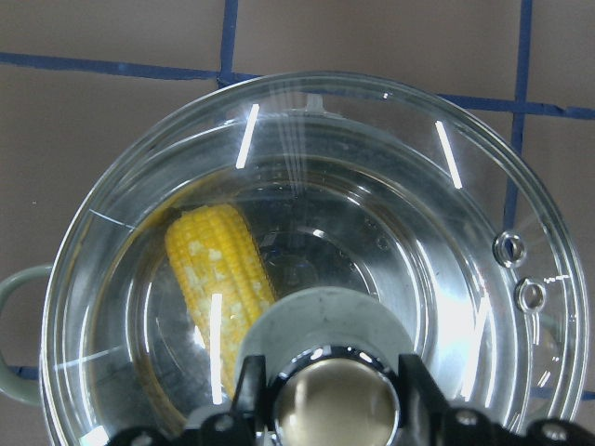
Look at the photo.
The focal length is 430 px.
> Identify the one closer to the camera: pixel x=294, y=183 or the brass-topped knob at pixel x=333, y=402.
Out of pixel x=294, y=183 and the brass-topped knob at pixel x=333, y=402, closest to the camera is the brass-topped knob at pixel x=333, y=402.
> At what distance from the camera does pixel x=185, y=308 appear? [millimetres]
From the lens, pixel x=185, y=308 is about 250 millimetres away.
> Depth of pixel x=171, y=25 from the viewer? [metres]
In this image, the depth of pixel x=171, y=25 is roughly 0.330 metres.
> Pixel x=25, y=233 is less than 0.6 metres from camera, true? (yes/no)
Yes
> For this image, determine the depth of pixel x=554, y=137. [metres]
Looking through the camera, pixel x=554, y=137 is about 0.355 metres away.
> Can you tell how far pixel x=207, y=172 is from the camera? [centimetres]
Pixel x=207, y=172 appears at a camera distance of 21.7 centimetres.
